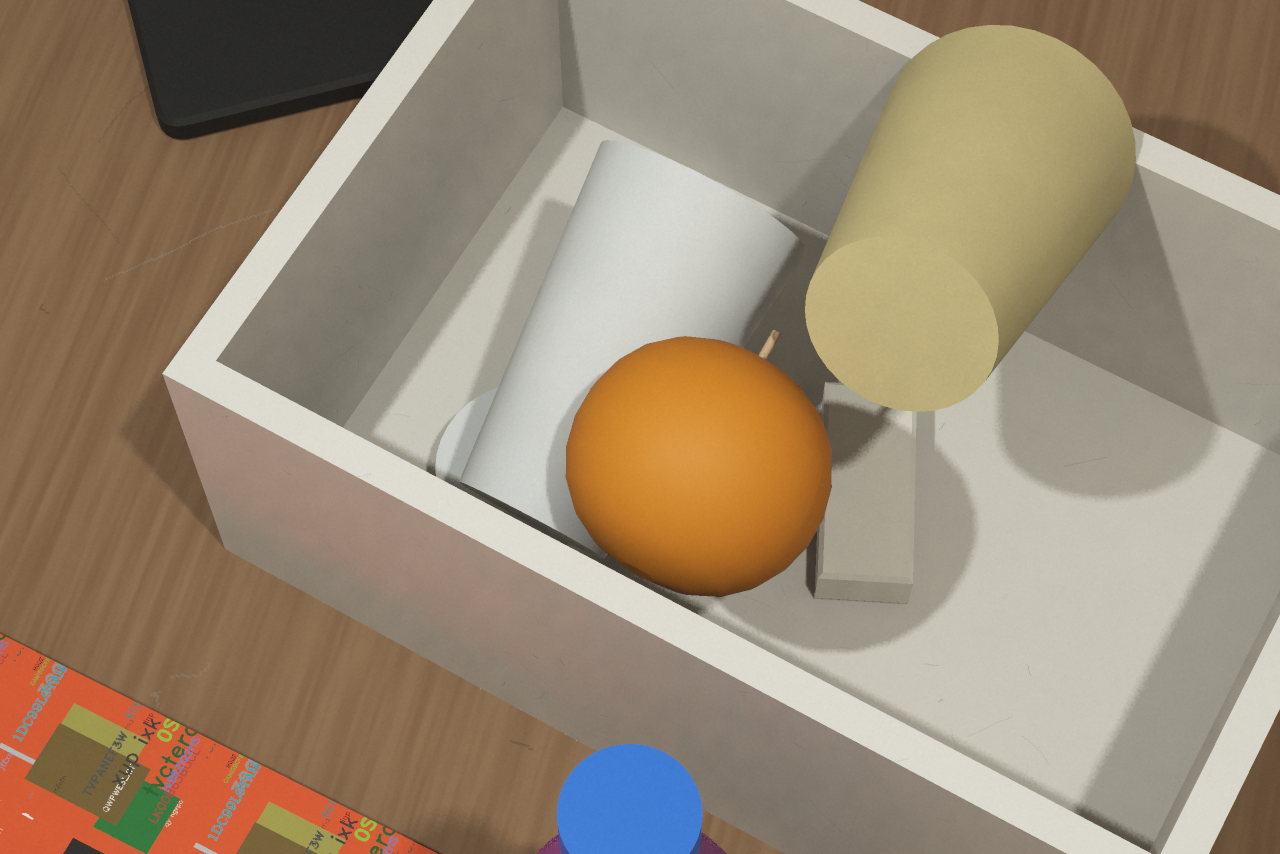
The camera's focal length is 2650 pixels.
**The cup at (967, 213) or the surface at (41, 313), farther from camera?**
the surface at (41, 313)

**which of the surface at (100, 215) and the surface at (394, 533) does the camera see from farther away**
the surface at (100, 215)

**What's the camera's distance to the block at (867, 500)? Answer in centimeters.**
approximately 80.7 centimetres

